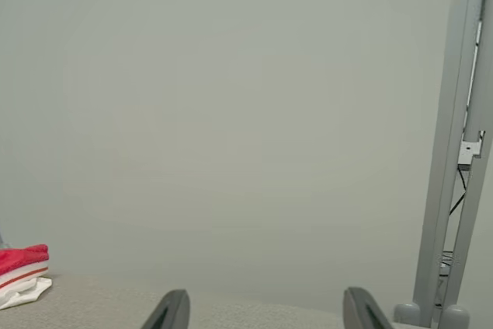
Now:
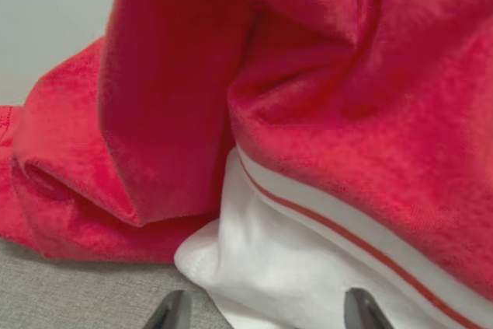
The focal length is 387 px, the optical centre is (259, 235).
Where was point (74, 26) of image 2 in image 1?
[107, 211]
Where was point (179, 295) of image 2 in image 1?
moved
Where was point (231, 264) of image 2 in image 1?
out of view
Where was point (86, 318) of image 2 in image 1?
out of view
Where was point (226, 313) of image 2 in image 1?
out of view
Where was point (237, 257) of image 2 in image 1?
out of view
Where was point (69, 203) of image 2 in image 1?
out of view
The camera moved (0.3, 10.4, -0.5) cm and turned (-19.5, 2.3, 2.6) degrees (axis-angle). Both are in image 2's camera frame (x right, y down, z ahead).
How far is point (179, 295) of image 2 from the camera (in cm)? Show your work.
Match in image 1: it moved, so can't triangulate
Depth by eye ≈ 10.1 cm
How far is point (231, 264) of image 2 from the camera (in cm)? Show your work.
Match in image 1: out of view, so can't triangulate
Depth by eye ≈ 12.6 cm
